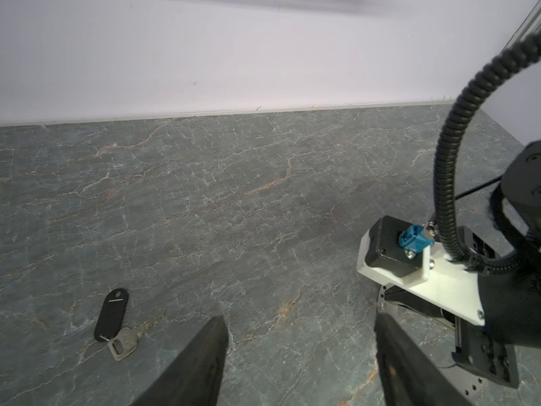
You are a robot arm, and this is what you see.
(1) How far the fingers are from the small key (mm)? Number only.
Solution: 232
